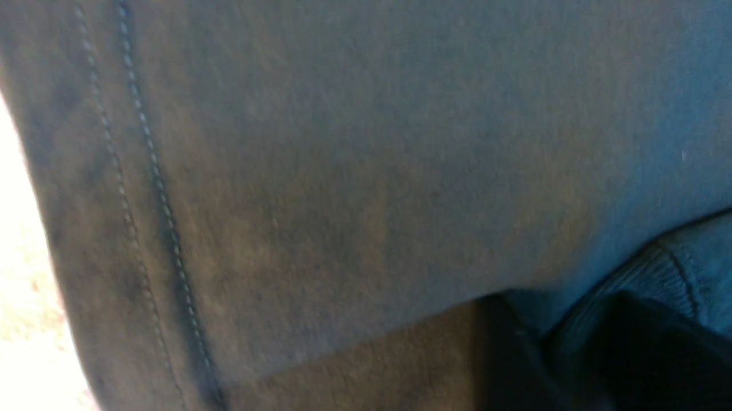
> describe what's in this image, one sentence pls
A blurry close-up of dark blue-grey and brownish fabric with a stitched hem on the left, a fold at the lower right with dark shapes in front of it, and a bright pale surface showing at the left edge.
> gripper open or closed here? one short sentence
I can't tell from this view, since only blurry dark shapes show at the bottom right.
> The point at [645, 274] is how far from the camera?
about 11 cm
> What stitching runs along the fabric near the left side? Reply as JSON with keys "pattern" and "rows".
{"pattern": "parallel lines of stitching", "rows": 2}
